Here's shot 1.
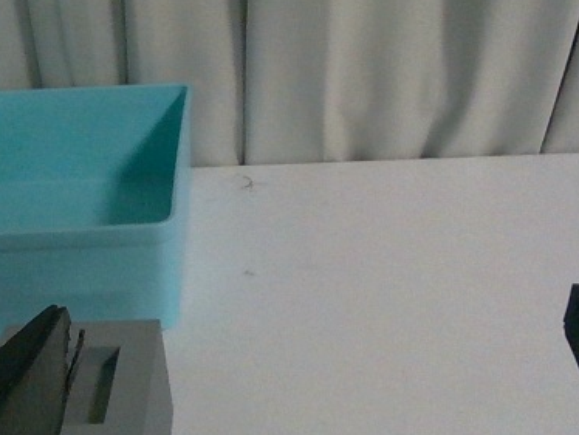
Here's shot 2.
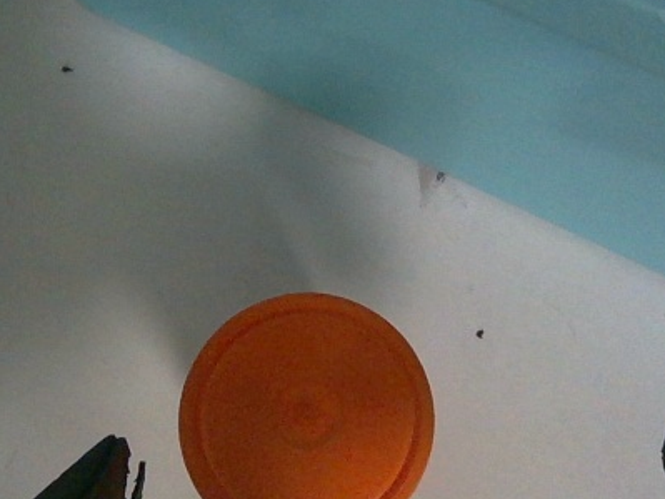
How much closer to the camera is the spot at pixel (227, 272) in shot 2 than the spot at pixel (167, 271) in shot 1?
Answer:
21.1cm.
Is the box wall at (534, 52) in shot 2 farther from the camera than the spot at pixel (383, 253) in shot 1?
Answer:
No.
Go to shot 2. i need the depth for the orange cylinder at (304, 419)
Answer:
11.5cm.
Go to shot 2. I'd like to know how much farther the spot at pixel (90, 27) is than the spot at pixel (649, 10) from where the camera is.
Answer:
11.4cm.
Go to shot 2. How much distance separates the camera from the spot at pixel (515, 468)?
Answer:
19.1cm.
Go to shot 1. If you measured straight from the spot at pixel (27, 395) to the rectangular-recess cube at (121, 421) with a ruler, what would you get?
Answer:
23.0cm.
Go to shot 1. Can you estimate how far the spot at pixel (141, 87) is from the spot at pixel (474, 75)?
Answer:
32.4cm.
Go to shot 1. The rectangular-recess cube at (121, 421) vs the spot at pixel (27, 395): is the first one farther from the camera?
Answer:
Yes.
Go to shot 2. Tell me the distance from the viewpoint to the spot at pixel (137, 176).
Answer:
21.7cm.
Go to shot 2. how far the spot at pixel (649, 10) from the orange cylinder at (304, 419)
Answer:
9.6cm.
